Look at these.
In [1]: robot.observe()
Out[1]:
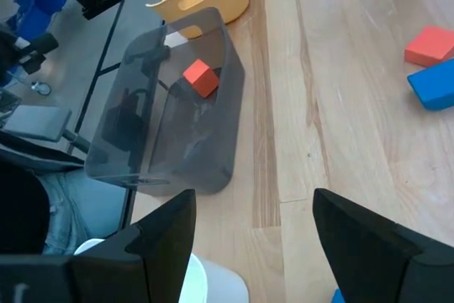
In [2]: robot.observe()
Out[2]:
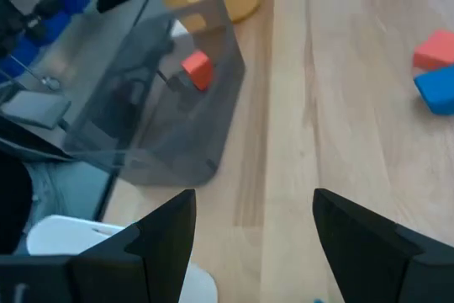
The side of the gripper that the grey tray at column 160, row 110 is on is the left.
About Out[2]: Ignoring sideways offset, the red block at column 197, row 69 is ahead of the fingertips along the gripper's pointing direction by 9.2in.
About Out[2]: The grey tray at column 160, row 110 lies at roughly 14.1in from the camera.
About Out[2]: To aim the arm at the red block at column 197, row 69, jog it 1.8in left and 1.4in up.
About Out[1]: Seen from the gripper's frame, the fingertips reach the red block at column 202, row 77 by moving 1.6in left, 1.0in up and 9.6in forward.
